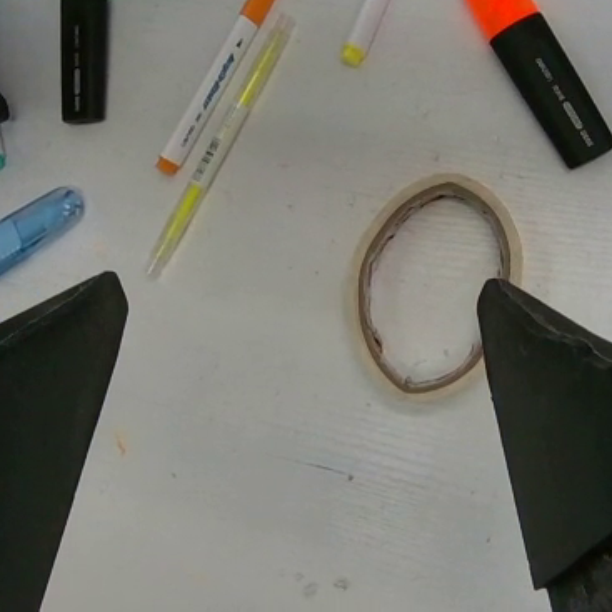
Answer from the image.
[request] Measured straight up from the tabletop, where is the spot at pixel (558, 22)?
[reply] 0 mm
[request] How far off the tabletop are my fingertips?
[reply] 172 mm
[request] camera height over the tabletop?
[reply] 317 mm
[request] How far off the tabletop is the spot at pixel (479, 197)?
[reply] 17 mm
